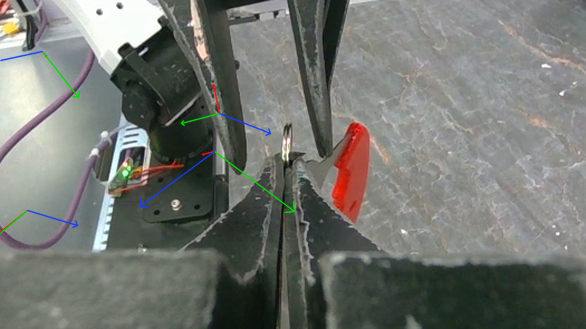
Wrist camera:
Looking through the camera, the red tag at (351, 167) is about 19 cm away.
